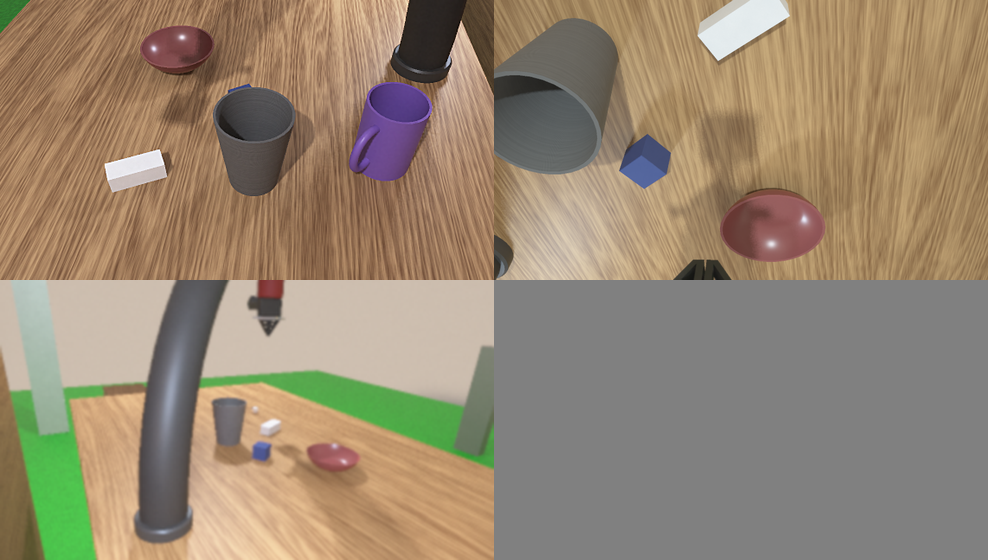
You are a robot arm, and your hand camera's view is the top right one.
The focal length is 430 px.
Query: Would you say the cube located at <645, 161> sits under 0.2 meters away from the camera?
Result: no
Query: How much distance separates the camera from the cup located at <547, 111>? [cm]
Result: ~35.3 centimeters
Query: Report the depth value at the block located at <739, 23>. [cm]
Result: ~33.1 centimeters
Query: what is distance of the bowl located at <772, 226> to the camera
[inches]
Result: ~20.3 inches
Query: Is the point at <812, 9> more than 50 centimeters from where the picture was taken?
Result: no
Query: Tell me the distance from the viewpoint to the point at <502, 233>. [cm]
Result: ~53.8 centimeters
